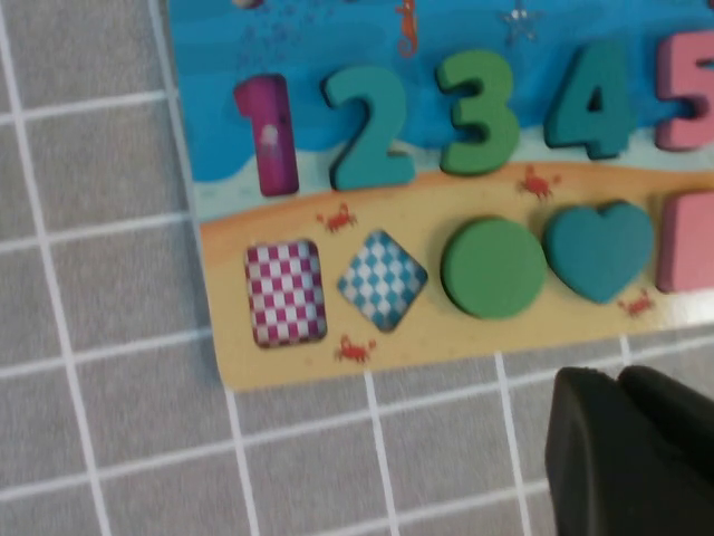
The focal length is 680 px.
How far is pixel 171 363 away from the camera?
0.795ft

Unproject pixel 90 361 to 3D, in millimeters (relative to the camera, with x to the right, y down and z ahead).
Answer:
(-94, 30, 238)

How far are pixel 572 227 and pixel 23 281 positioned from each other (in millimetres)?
190

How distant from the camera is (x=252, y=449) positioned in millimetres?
247

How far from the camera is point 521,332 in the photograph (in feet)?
0.832

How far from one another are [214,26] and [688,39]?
173 millimetres

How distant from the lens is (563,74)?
24.8 cm

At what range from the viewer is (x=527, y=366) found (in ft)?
0.848

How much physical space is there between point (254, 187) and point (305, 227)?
2.1 cm

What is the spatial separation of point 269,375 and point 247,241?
0.049 meters

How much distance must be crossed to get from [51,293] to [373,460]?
0.415 ft

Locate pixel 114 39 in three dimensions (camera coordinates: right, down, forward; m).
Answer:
(-0.079, -0.076, 0.223)

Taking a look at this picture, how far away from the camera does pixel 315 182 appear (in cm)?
22.8

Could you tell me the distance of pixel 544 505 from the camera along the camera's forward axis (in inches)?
10.26

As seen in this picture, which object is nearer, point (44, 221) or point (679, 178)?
point (44, 221)

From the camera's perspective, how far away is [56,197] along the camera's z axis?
222 millimetres

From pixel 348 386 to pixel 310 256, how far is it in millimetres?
52

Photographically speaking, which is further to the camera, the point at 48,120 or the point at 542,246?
the point at 542,246

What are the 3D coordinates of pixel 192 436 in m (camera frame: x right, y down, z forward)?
(-0.060, 0.058, 0.244)

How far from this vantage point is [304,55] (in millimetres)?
224
